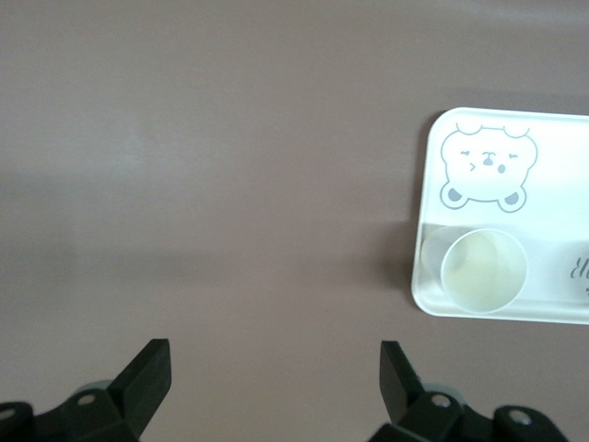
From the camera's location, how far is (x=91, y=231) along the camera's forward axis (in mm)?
390

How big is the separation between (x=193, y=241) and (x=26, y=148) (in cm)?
20.3

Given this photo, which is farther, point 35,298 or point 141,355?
point 35,298

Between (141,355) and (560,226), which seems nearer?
(141,355)

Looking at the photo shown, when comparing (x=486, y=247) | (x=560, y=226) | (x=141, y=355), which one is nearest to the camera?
(x=141, y=355)

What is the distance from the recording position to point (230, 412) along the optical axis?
1.378 feet

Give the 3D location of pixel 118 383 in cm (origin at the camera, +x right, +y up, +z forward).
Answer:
(-5.9, -5.3, 11.7)

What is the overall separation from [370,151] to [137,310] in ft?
1.026

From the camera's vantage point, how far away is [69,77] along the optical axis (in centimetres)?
36.7

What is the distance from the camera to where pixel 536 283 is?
39.4 cm

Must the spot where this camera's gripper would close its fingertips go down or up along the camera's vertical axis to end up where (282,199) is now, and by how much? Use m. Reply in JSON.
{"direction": "up", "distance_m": 0.090}

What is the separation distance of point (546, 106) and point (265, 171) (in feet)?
0.984

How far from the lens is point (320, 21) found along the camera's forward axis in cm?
35.7

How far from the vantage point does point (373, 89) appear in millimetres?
366

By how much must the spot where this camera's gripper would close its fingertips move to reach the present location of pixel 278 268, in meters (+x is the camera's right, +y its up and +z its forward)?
(-0.011, 0.014, 0.230)

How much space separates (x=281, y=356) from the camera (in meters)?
0.409

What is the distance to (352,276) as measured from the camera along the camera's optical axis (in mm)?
395

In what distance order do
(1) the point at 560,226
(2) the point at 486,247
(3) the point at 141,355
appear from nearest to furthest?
1. (3) the point at 141,355
2. (2) the point at 486,247
3. (1) the point at 560,226

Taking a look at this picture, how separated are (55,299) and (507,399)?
0.535m

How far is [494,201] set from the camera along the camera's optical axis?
38.0 centimetres

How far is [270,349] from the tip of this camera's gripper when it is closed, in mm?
257

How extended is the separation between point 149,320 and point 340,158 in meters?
0.280

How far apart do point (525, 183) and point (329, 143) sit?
214mm

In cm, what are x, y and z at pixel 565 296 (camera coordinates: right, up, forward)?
(30.0, -8.1, 39.6)

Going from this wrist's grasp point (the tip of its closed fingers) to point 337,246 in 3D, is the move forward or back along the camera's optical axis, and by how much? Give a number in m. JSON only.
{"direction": "forward", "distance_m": 0.226}

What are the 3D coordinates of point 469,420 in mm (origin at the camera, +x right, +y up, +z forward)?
(50, -57, 102)
